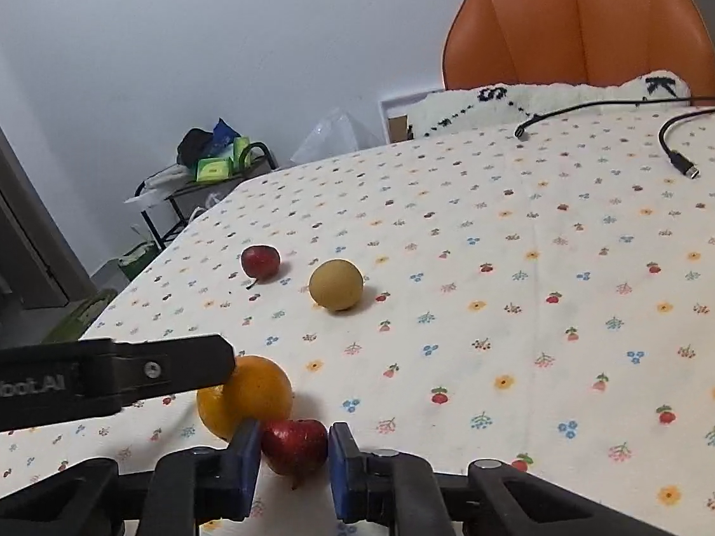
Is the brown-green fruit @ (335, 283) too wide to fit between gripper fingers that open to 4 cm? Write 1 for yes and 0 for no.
0
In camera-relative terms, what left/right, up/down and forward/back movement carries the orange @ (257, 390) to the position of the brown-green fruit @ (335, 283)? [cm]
3.4 right, 4.4 up, 6.0 forward
